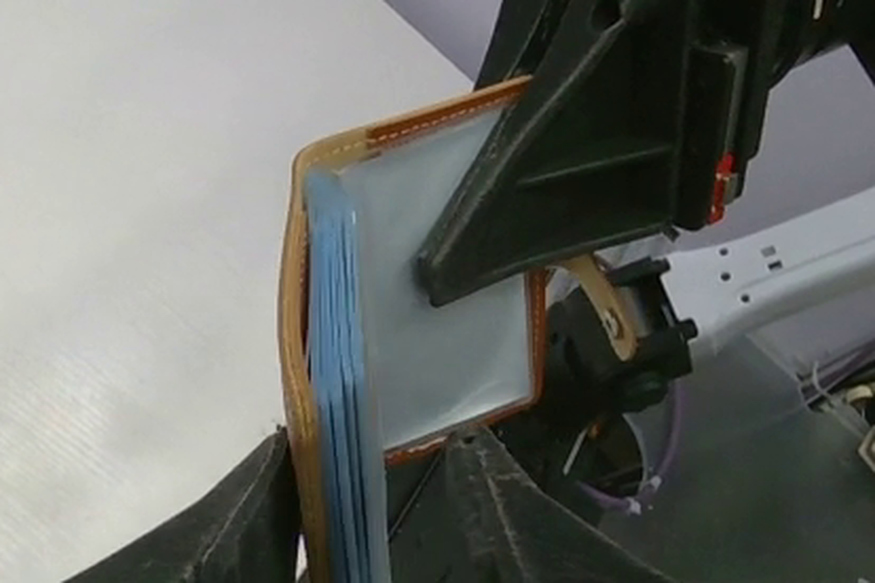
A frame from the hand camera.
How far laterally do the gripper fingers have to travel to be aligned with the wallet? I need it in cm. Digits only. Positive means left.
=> -1.7
